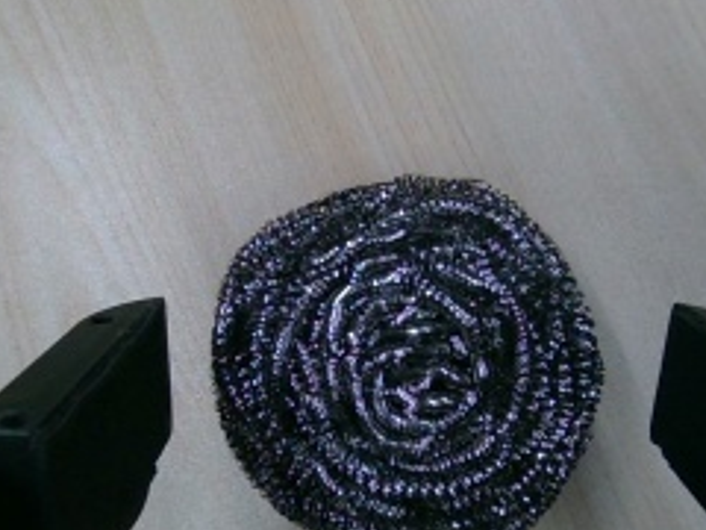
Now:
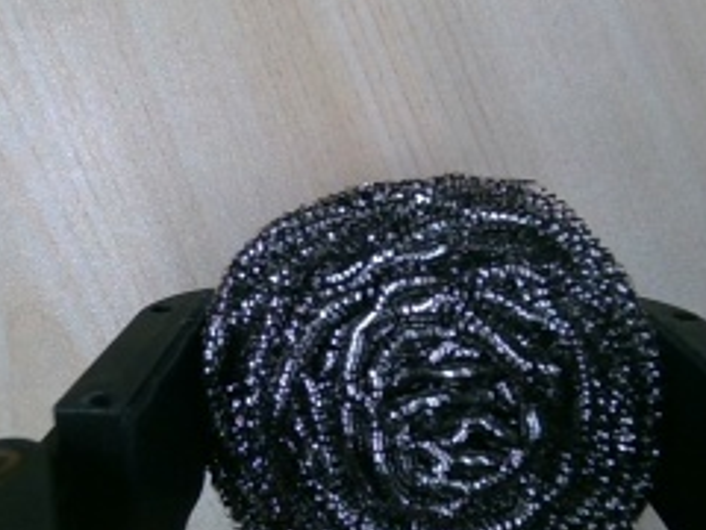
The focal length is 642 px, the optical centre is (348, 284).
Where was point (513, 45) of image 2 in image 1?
[488, 76]
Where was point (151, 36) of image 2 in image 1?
[183, 79]
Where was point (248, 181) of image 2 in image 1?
[266, 196]
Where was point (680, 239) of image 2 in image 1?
[640, 235]
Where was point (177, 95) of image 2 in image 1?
[206, 126]
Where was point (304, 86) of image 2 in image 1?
[312, 116]
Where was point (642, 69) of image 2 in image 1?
[600, 92]
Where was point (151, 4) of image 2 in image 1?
[183, 52]
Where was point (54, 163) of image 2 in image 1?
[102, 186]
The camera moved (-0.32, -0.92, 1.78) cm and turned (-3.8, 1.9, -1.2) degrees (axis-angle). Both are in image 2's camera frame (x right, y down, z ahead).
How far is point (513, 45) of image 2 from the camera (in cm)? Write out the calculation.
Same point in image 1: (488, 76)
Lens distortion: small
Corrected for the turn = (488, 76) rotated by (3.8, -1.9, 1.2) degrees = (474, 32)
Shift in x = 474 − 513 = -39 px
Pixels from centre = 474 − 348 = 126 px
Depth = (focal length × move right − pixels from centre × move ahead) ÷ shift = (642 × (-0.32) − 126 × 1.78) ÷ (-39) = (-205.44 − 224.28) ÷ (-39) = -429.72 ÷ (-39) = 11.0 cm
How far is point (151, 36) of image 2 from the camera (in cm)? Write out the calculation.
Same point in image 1: (183, 79)
Lens distortion: small
Corrected for the turn = (183, 79) rotated by (3.8, -1.9, 1.2) degrees = (161, 25)
Shift in y = 25 − 36 = -11 px
Pixels from centre = 25 − 284 = -259 px
Depth = (focal length × move down − pixels from centre × move ahead) ÷ shift = (642 × (-0.92) − (-259) × 1.78) ÷ (-11) = (-590.64 − (-461.02)) ÷ (-11) = -129.62 ÷ (-11) = 11.8 cm
